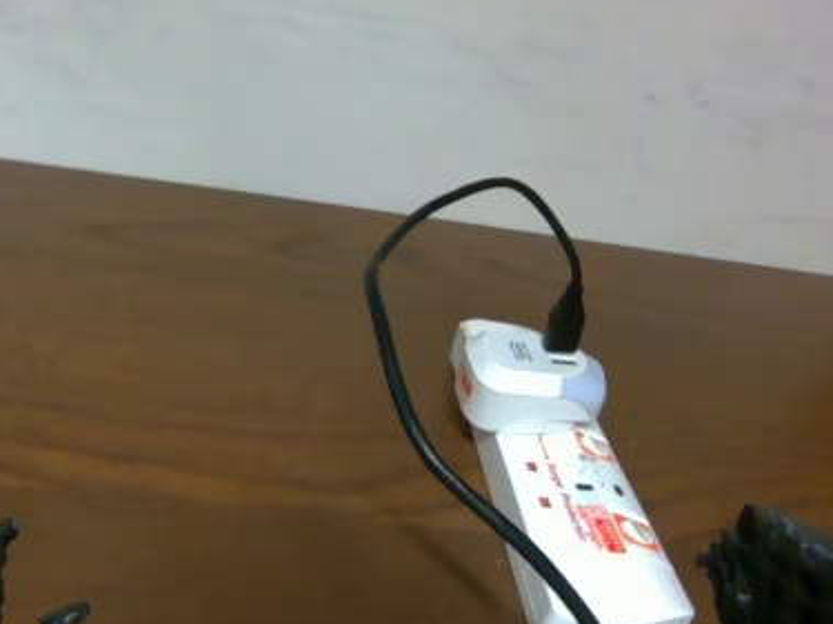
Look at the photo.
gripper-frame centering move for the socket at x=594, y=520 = 10.5 centimetres to the right, then 13.7 centimetres down
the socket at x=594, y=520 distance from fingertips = 24.5 centimetres
